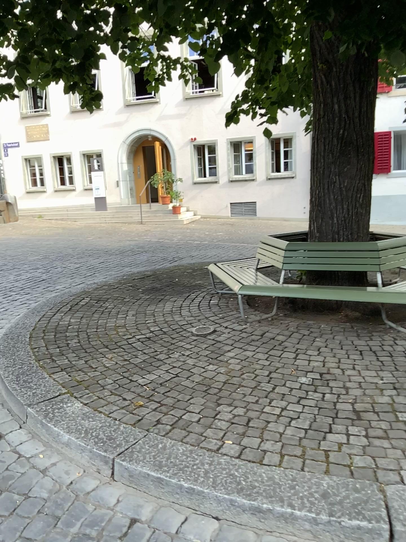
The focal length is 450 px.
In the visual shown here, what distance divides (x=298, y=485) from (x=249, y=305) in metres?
2.88

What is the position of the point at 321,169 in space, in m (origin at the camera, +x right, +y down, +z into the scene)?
(1.17, -1.00, 4.49)

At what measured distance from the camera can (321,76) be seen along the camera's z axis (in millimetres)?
4391

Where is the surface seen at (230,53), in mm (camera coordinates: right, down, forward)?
(265, -2146, 4461)

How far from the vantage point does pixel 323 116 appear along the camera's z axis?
4.41 m

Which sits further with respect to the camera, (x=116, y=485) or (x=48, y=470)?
(x=48, y=470)

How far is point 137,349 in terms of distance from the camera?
368 centimetres

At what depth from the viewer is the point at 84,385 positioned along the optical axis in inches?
118

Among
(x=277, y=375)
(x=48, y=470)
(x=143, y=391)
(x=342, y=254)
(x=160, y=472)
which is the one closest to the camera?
(x=160, y=472)

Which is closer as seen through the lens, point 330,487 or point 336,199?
point 330,487

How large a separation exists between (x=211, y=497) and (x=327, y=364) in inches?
61.2

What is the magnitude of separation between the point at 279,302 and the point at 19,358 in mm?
2567

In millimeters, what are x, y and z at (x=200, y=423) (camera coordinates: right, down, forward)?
(-16, 844, 2467)

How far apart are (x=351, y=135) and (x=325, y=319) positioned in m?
1.79

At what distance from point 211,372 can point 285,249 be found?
174 cm

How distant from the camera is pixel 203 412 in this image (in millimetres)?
2586

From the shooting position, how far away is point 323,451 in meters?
2.18

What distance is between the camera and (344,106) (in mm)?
4301

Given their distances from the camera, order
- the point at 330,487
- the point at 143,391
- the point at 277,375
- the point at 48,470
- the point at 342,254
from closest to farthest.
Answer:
the point at 330,487 < the point at 48,470 < the point at 143,391 < the point at 277,375 < the point at 342,254

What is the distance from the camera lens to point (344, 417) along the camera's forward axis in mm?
2500

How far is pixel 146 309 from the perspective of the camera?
191 inches

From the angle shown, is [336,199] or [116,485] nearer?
[116,485]

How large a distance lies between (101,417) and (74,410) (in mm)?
203
